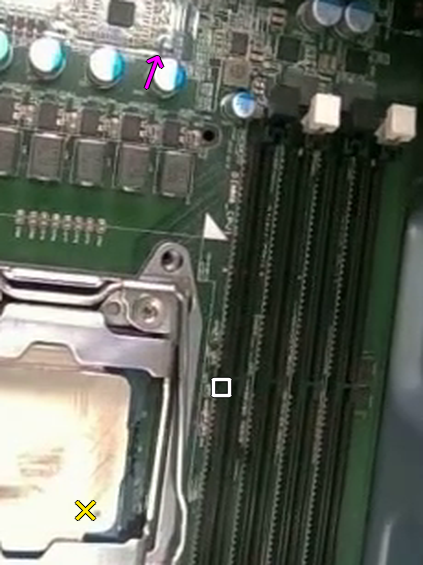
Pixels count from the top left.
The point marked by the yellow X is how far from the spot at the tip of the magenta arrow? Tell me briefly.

It's about 0.110 m.

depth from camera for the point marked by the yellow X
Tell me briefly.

Close to 0.179 m.

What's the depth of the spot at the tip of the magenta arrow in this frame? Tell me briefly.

Looks like 0.175 m.

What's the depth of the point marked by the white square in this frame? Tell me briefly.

0.190 m from the camera.

